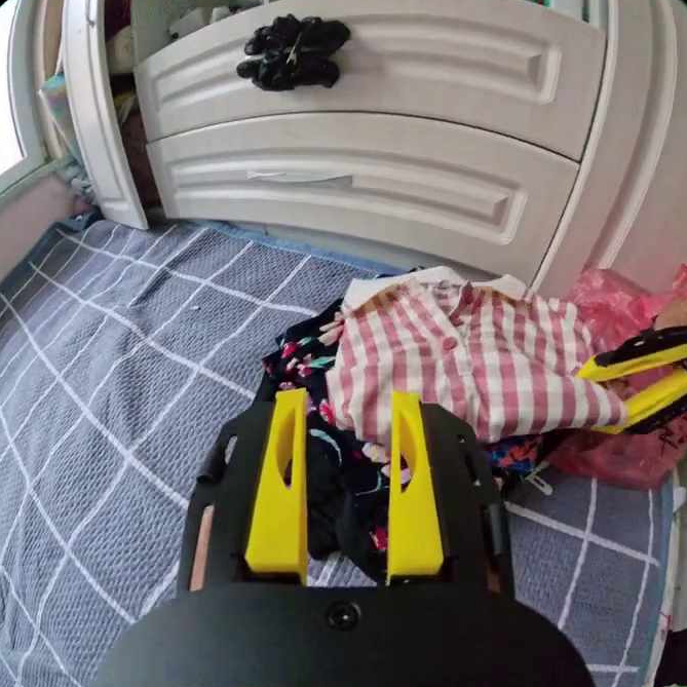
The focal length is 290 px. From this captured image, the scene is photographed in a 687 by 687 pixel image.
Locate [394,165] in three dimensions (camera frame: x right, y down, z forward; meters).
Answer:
(0.080, -0.290, 0.422)

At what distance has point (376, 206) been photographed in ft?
1.601

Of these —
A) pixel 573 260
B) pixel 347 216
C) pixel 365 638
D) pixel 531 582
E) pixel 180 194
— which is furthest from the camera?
pixel 180 194

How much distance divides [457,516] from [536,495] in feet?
1.177

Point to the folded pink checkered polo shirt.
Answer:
(457, 365)

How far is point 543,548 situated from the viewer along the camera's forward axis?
250 mm

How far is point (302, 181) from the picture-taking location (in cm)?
48.5

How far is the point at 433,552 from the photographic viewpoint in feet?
0.182

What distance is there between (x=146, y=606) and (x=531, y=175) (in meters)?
0.780

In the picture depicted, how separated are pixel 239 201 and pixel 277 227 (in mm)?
104

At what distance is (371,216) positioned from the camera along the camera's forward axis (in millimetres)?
504

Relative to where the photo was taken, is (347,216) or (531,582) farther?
(347,216)

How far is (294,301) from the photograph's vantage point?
20.80 inches

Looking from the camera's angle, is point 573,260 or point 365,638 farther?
point 573,260

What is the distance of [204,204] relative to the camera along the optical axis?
0.619m

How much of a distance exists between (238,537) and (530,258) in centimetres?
55.0

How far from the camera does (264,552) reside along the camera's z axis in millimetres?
55

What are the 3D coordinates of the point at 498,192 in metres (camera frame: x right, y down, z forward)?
(0.236, -0.243, 0.384)
